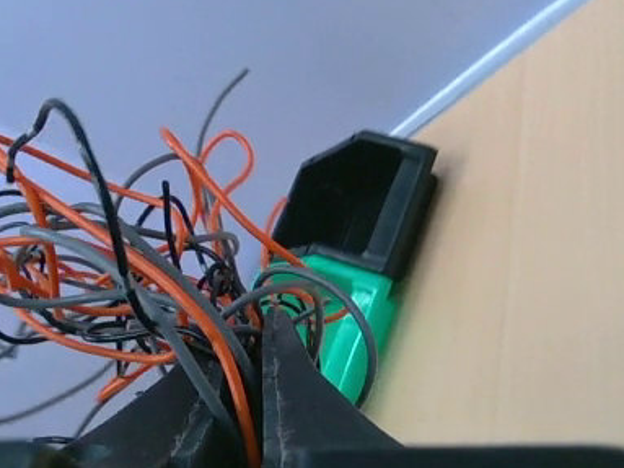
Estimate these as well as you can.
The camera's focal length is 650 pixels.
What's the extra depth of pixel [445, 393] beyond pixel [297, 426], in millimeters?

318 mm

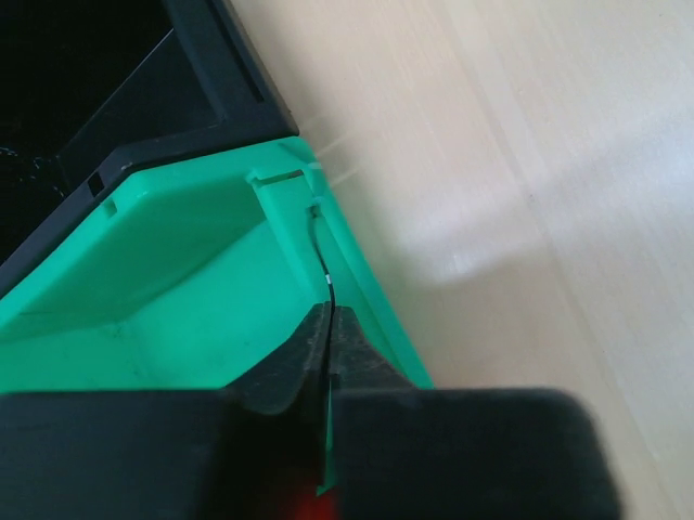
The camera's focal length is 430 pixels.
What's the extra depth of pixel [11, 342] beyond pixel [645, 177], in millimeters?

55 mm

